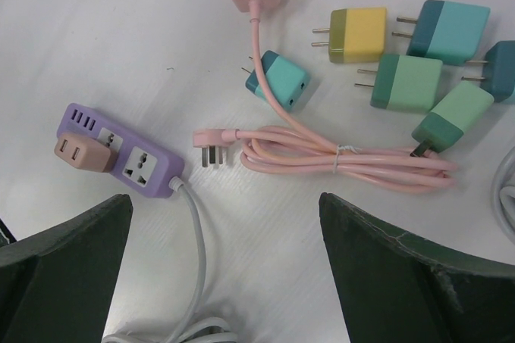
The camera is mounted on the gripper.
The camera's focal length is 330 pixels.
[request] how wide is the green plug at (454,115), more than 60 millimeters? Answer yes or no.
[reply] No.
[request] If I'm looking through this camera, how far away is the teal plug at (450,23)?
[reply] Roughly 248 millimeters.
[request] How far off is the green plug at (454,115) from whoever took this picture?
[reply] Roughly 232 millimeters.
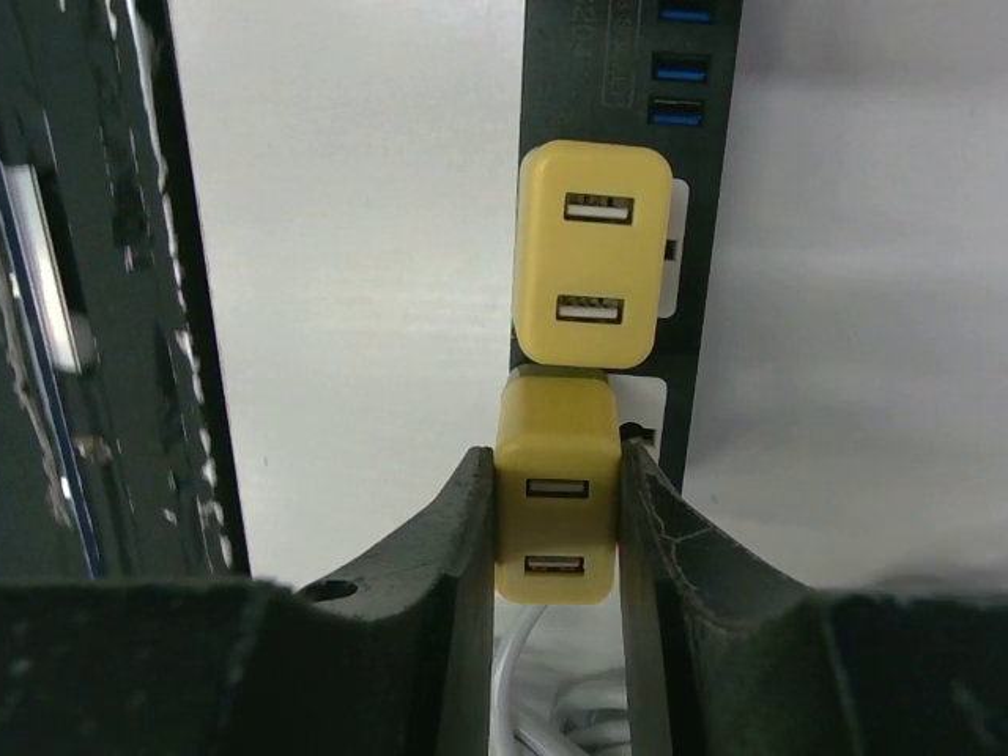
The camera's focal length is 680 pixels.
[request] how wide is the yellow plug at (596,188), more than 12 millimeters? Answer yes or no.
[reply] Yes.
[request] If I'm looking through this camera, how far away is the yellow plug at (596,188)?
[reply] Roughly 122 millimeters.
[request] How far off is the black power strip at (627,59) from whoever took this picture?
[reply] Roughly 154 millimeters.
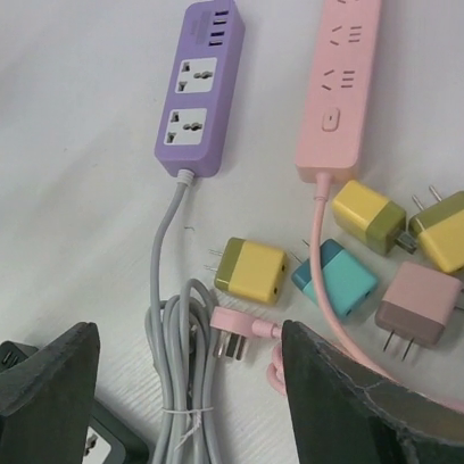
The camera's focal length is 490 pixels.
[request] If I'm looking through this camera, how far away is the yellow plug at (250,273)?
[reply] Roughly 357 millimeters.
